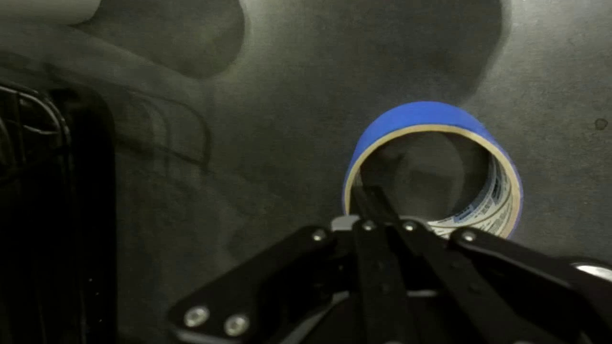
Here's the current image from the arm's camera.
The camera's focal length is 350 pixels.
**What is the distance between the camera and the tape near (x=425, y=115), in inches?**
It's about 6.8 inches away.

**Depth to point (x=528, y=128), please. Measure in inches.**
7.8 inches or so.

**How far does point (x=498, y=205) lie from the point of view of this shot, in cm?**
Looks like 19.3 centimetres.

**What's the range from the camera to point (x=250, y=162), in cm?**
Maybe 24.7 centimetres.

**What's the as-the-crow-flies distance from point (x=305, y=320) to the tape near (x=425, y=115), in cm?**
Looks like 11.3 centimetres.

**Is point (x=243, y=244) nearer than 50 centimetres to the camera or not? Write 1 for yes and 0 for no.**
1

